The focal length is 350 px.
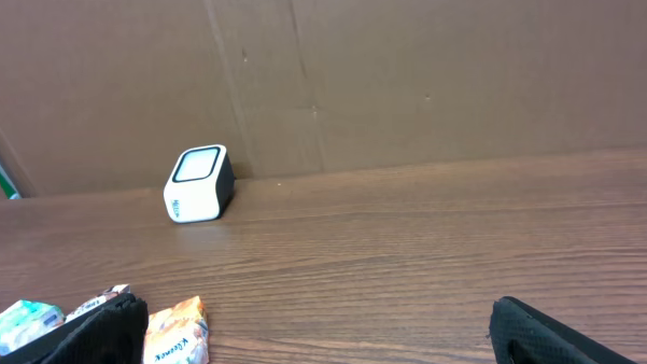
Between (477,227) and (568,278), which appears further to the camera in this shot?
(477,227)

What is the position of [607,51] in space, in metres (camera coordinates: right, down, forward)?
(0.397, -0.183, 0.482)

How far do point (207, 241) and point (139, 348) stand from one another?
435 mm

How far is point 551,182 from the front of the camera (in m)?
0.48

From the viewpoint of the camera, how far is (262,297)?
37.6 cm

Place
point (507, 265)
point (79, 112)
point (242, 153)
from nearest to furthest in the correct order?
point (507, 265)
point (242, 153)
point (79, 112)

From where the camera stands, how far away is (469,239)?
40.0 cm

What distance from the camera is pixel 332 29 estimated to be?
1.797 feet

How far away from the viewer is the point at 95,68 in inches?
26.80

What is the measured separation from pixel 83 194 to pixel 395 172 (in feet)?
2.34

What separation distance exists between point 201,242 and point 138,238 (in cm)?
12.7

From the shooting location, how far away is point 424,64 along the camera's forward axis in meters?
0.54

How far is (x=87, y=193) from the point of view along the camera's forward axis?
820 millimetres

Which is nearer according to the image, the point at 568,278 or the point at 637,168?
the point at 568,278

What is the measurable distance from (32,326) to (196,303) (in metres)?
0.18

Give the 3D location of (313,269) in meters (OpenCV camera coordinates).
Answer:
(-0.011, 0.102, 0.404)

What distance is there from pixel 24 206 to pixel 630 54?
1186 mm

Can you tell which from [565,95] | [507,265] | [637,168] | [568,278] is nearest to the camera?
[568,278]

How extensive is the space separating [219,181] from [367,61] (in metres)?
0.30

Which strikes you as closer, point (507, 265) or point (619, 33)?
point (507, 265)

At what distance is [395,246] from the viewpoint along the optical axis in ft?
1.36

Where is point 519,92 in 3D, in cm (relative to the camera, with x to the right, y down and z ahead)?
(30.0, -13.7, 53.0)

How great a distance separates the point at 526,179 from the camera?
49.8 centimetres
